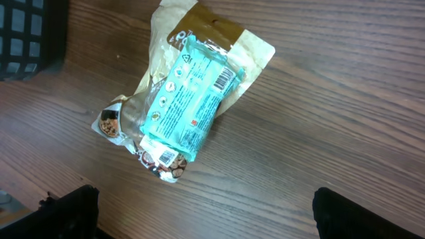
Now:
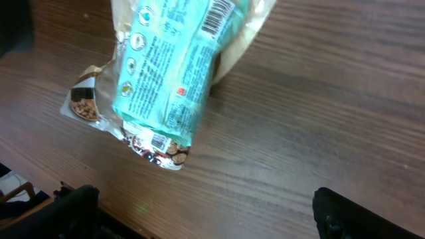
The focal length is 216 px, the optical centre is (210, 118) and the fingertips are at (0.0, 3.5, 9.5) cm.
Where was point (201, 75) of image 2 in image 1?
[210, 113]
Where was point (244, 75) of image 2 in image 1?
[234, 116]
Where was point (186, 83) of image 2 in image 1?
[199, 117]
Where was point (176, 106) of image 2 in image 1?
[189, 132]
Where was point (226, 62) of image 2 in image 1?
[224, 106]
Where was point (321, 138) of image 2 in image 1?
[281, 163]
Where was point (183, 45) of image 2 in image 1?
[200, 93]
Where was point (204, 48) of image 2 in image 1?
[214, 97]
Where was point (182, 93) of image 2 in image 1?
[195, 123]
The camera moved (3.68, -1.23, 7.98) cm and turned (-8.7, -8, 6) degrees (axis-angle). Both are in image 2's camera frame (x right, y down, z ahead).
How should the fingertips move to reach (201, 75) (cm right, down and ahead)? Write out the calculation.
Same point in image 1: (210, 113)
Lens distortion: small
With the camera's turn undone = (210, 113) rotated by (8.7, 8, -6) degrees = (238, 78)
Parallax in x = 238 - 201 = 37 px
Pixels from centre = 238 - 210 = 28 px
Depth = (focal length * move right - pixels from centre * move ahead) / parallax = (216 * 3.68 - 28 * 7.98) / 37 = (794.88 - 223.44) / 37 = 571.44 / 37 = 15.4 cm
Right of the camera = (x - centre x) * depth / focal length = (201 - 210) * 15.4 / 216 = -0.6 cm
Down from the camera = (y - centre y) * depth / focal length = (75 - 118) * 15.4 / 216 = -3.1 cm
From the fingertips = (right, down, depth) - fingertips = (-0.6, -3.1, 15.4) - (0.0, 3.5, 9.5) = (-0.6, -6.6, 5.9) cm
Between the fingers? no
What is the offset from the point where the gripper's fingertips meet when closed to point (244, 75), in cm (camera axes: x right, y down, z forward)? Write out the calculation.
Same point in image 1: (234, 116)
Lens distortion: small
With the camera's turn undone = (234, 116) rotated by (8.7, 8, -6) degrees = (264, 78)
Parallax in x = 264 - 244 = 20 px
Pixels from centre = 264 - 210 = 54 px
Depth = (focal length * move right - pixels from centre * move ahead) / parallax = (216 * 3.68 - 54 * 7.98) / 20 = (794.88 - 430.92) / 20 = 363.96 / 20 = 18.2 cm
Right of the camera = (x - centre x) * depth / focal length = (244 - 210) * 18.2 / 216 = 2.9 cm
Down from the camera = (y - centre y) * depth / focal length = (75 - 118) * 18.2 / 216 = -3.6 cm
From the fingertips = (right, down, depth) - fingertips = (2.9, -3.6, 18.2) - (0.0, 3.5, 9.5) = (2.9, -7.1, 8.7) cm
Between the fingers? no
